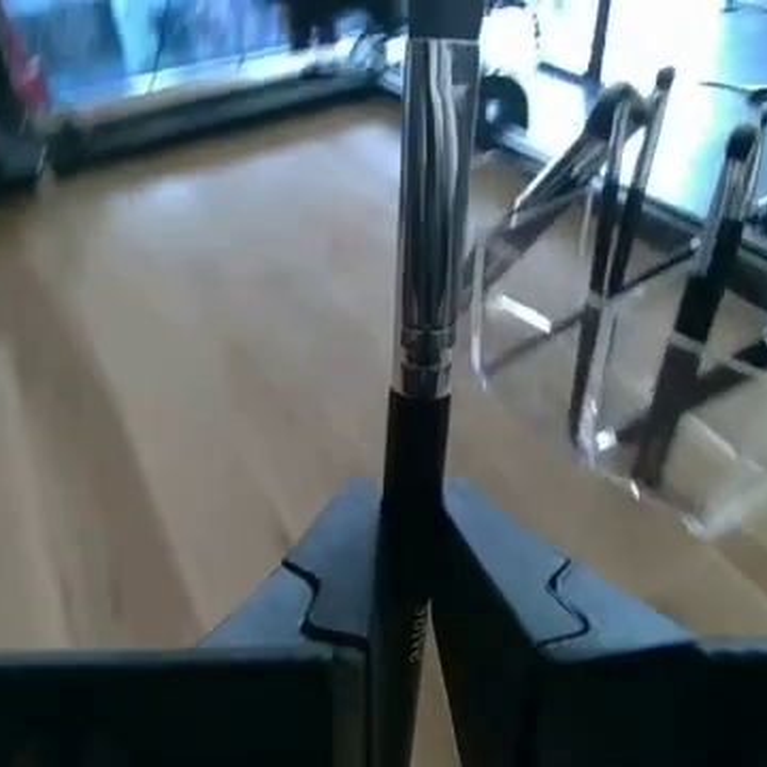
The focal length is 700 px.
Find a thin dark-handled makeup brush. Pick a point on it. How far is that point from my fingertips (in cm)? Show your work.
Where the fingertips would meet: pixel (416, 506), depth ~ 10.9 cm
Thin dark-handled makeup brush: pixel (699, 305), depth ~ 25.3 cm
Forward = object depth - fingertip depth = 25.3 - 10.9 = 14.4 cm
Right of the fingertips ~ 11.7 cm
Down from the fingertips ~ -4.8 cm
Total distance = sqrt(forward**2 + right**2 + down**2) = sqrt(14.4**2 + 11.7**2 + (-4.8)**2) = 19.2 cm
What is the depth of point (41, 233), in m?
0.491
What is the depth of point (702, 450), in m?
0.291
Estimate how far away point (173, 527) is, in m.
0.282
